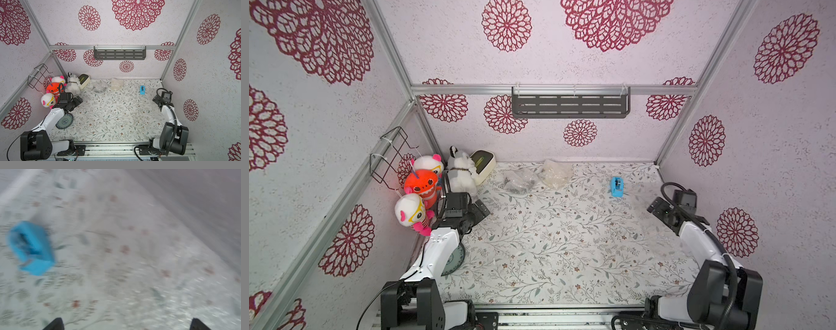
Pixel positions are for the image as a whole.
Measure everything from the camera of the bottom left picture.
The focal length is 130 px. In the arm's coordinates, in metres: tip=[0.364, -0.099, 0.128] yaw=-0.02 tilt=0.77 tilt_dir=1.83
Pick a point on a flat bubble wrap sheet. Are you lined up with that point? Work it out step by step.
Flat bubble wrap sheet: at (183, 299)
Where the gripper would land if lowered straight down: (147, 308)
Gap right in the image ≈ 0.056 m
Gap up in the image ≈ 0.013 m
Image right, in the arm's axes = (cos(yaw), sin(yaw)) = (cos(-0.02), sin(-0.02)) = (1.000, -0.020)
Image up, in the arm's axes = (-sin(yaw), cos(yaw)) = (0.020, 1.000)
Move = gap right * image right + gap up * image up = 0.056 * (1.000, -0.020) + 0.013 * (0.020, 1.000) = (0.056, 0.012) m
Goal = tip + move = (0.364, -0.099) + (0.056, 0.012) = (0.420, -0.087) m
Distance to move = sqrt(0.056^2 + 0.012^2) = 0.057 m
Lined up (within 0.02 m)? 0.057 >= 0.02, so no
